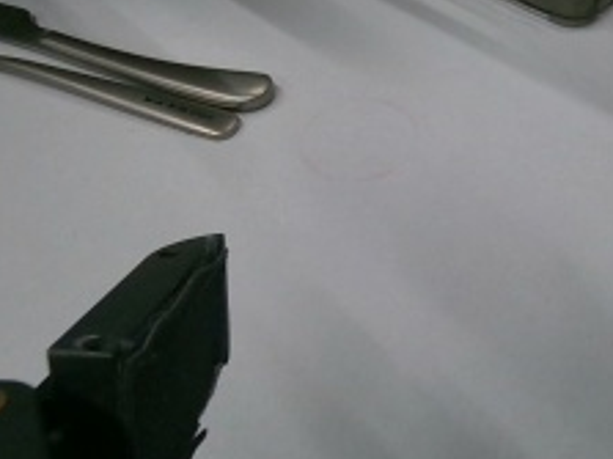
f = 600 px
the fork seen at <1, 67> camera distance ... 25.6 cm
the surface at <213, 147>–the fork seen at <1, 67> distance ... 11.1 cm
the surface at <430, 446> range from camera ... 13.1 cm
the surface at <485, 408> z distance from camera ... 13.4 cm
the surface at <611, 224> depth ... 15.7 cm
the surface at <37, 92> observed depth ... 24.4 cm
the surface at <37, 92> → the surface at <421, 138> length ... 15.3 cm
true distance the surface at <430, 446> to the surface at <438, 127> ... 10.3 cm
